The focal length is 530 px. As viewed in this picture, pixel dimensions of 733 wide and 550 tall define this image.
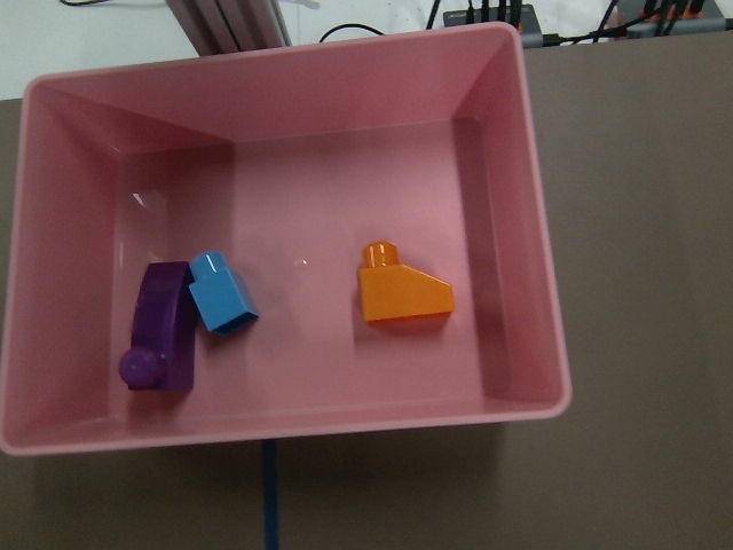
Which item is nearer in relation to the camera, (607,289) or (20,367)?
(20,367)

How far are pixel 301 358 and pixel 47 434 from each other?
0.168 meters

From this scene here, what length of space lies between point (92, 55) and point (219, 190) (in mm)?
317

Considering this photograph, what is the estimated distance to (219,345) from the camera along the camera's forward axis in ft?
1.317

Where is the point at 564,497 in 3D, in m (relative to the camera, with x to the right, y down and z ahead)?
(0.134, 0.154, 0.362)

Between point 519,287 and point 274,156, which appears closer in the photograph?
point 519,287

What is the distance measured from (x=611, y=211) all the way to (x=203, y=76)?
0.311 metres

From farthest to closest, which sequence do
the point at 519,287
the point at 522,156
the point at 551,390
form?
the point at 519,287 → the point at 522,156 → the point at 551,390

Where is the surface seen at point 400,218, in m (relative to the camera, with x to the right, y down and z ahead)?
(0.025, -0.043, 0.412)

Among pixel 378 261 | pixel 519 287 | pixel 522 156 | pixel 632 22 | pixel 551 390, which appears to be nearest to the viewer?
pixel 551 390

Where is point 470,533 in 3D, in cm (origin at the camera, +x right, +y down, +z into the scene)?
(7.0, 17.8, 36.2)

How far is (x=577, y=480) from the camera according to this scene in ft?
1.193

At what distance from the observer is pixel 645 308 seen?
385 millimetres

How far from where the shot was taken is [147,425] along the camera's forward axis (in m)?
0.375

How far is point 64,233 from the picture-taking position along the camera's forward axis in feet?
1.207

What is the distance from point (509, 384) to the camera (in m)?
0.378

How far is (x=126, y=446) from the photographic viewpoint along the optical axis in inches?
11.77

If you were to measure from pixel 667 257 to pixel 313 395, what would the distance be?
0.280 meters

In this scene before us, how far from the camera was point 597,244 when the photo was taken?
397mm

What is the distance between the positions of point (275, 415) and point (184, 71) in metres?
0.246

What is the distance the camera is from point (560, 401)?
0.278 metres

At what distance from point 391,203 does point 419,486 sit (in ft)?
0.687

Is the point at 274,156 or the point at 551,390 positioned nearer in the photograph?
the point at 551,390
